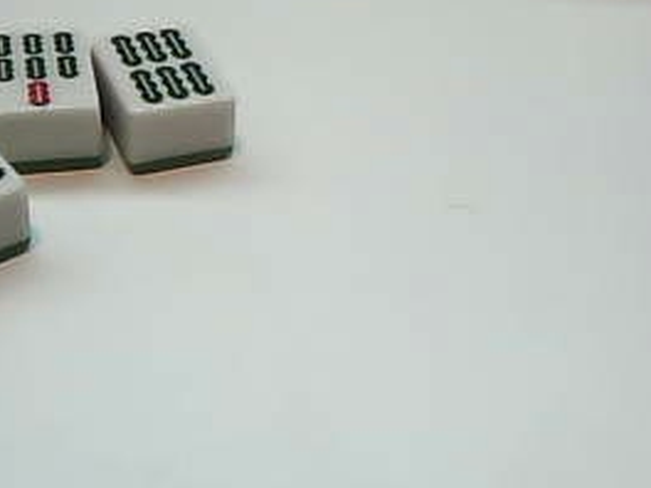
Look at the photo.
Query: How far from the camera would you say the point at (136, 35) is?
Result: Roughly 35.3 centimetres.
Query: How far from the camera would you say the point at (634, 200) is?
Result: Roughly 34.7 centimetres.
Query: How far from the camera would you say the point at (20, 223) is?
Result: Roughly 29.7 centimetres.
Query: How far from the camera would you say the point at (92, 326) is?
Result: Roughly 28.7 centimetres.
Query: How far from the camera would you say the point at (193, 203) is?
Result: Roughly 32.8 centimetres.
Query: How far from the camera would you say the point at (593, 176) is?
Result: Roughly 35.4 centimetres.
